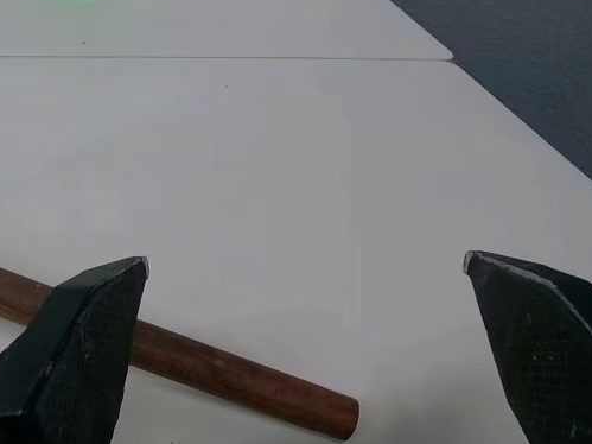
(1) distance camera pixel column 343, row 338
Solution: 0.153 m.
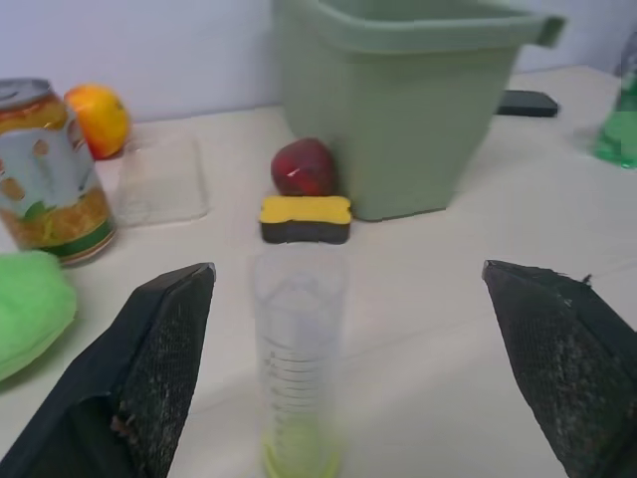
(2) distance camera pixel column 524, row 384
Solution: 0.083 m.
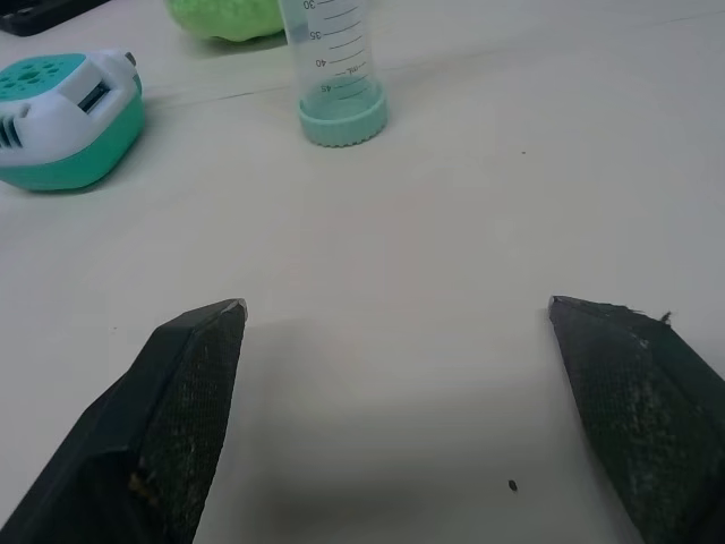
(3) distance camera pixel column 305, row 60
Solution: 0.161 m.
